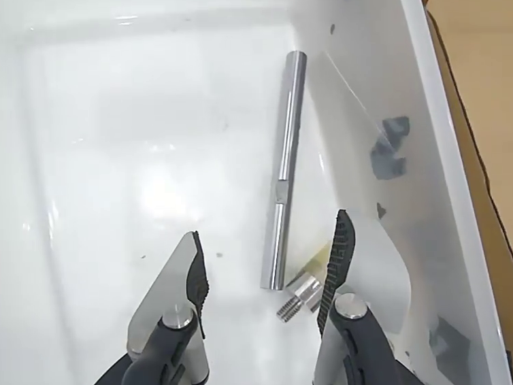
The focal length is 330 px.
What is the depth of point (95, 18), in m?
0.20
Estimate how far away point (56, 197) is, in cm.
18.8
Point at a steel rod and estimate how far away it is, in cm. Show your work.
Position in the image: (286, 166)
Edges: (271, 290), (296, 50)
Apparent size = √((296 − 271)² + (290 − 50)²) = 241 px
Physical size ≈ 15.5 cm
Depth = focal length × physical size ÷ apparent size = 330 × 15.5 ÷ 241 = 21.2 cm
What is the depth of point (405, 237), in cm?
16.4
